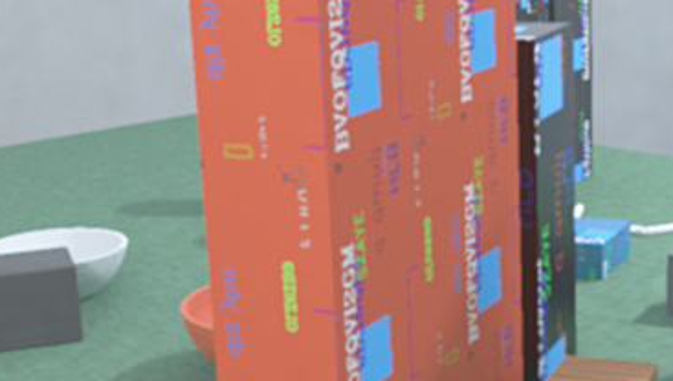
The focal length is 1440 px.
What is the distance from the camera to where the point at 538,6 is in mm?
1225

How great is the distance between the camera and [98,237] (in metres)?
1.08

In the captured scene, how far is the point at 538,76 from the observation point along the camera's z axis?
75.7 cm

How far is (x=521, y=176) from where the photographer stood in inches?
30.25

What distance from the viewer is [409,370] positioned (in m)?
0.62

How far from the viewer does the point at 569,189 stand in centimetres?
82.1

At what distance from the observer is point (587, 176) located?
52.54 inches
